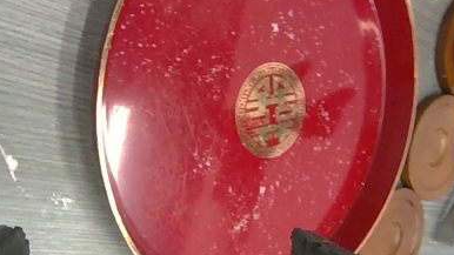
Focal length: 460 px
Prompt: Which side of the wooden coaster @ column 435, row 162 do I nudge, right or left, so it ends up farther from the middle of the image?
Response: Left

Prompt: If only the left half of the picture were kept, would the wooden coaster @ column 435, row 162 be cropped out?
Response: Yes

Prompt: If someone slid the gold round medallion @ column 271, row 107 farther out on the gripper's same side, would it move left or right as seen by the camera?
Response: Right

